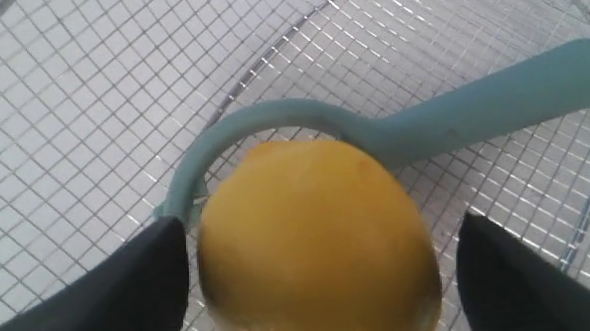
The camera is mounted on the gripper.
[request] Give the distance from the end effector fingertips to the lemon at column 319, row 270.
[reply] Around 1.1 inches, I'd say.
